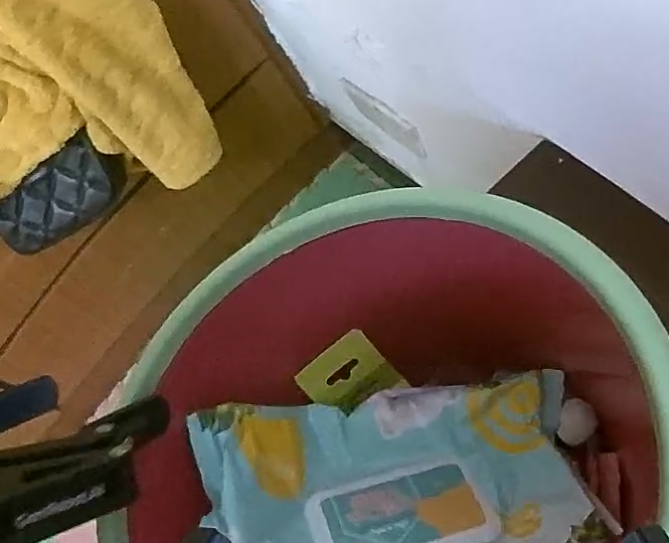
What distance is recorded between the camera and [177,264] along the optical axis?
1.237 m

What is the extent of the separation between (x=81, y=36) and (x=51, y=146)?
0.151m

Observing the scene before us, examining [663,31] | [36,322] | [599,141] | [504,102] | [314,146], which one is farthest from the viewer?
[314,146]

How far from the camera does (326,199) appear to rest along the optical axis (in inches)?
50.26

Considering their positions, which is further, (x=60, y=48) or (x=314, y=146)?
(x=314, y=146)

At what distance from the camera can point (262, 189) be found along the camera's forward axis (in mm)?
1252

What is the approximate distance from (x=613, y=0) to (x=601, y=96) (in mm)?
103

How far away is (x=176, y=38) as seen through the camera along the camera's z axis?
3.013 feet

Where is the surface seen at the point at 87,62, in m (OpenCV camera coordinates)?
(-0.322, -0.275, 0.729)

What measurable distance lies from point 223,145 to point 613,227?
2.563ft

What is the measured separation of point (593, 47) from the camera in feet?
1.213

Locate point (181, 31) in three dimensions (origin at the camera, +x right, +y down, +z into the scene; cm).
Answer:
(-24.8, -38.1, 91.5)

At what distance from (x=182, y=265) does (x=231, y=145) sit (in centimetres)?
27.5

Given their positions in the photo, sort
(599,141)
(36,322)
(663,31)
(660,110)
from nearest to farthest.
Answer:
(663,31) < (660,110) < (599,141) < (36,322)

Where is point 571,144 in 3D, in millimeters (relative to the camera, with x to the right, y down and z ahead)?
(199, -114, 501)

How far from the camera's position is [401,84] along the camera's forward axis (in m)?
0.735

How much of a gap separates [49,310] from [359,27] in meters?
0.760

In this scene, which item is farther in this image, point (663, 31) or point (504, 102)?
point (504, 102)

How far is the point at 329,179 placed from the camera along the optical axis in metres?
1.298

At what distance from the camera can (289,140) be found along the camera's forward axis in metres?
1.208

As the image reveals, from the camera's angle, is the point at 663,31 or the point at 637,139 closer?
the point at 663,31

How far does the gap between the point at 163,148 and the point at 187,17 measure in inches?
8.88

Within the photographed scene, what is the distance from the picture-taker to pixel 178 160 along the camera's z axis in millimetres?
890
